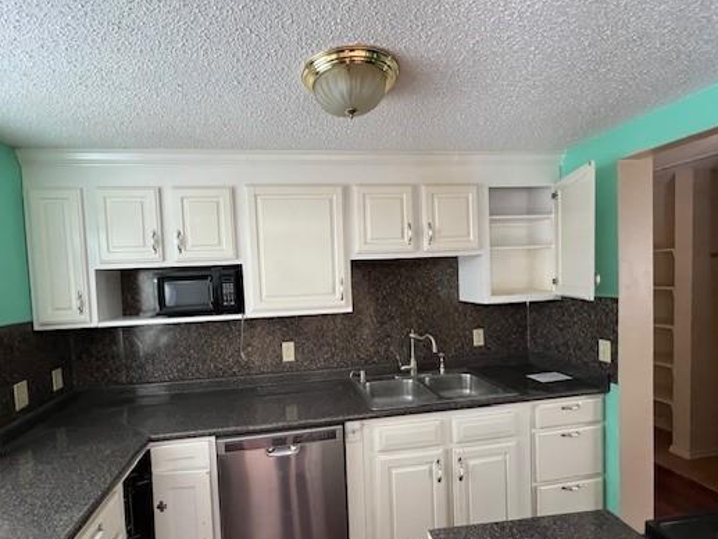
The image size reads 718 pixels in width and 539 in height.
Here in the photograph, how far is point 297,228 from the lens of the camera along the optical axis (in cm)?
211

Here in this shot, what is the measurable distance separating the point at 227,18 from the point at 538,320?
2.52 m

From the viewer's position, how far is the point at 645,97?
5.72 feet

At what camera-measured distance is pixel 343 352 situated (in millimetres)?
2452

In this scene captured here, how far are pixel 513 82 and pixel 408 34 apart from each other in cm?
56

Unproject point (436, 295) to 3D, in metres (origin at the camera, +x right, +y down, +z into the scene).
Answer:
(0.52, 0.19, 2.62)

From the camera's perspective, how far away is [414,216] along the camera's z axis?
230 centimetres

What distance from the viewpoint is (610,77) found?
4.96 ft

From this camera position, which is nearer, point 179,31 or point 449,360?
point 179,31

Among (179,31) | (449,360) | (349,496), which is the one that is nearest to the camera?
(179,31)

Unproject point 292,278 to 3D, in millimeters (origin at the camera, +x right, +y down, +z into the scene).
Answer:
(-382, 58, 2106)

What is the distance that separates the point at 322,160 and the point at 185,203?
794mm

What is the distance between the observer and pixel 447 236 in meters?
2.32

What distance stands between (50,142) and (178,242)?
748 mm

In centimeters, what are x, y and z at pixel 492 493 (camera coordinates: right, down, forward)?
(72, 122, 203)

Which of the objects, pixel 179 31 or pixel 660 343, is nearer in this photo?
pixel 179 31

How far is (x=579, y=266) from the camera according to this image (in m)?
2.10

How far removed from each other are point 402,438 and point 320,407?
17.8 inches

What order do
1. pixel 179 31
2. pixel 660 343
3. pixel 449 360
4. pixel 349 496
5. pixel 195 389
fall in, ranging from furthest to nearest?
pixel 660 343 > pixel 449 360 > pixel 195 389 > pixel 349 496 > pixel 179 31

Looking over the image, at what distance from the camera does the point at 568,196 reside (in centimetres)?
221

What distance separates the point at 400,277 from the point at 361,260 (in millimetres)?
287

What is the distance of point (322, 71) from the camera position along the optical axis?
124 cm

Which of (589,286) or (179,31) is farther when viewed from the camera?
(589,286)
